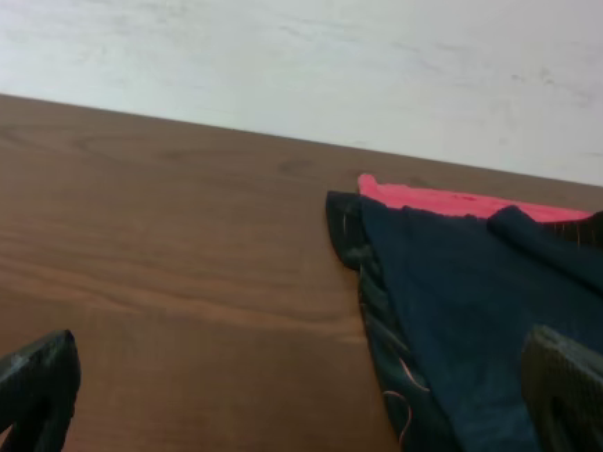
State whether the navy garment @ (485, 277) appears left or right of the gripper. right
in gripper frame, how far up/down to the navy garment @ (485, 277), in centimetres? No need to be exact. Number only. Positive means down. 15
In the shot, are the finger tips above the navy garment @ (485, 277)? no
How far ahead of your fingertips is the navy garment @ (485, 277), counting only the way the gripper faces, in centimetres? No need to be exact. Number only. 25
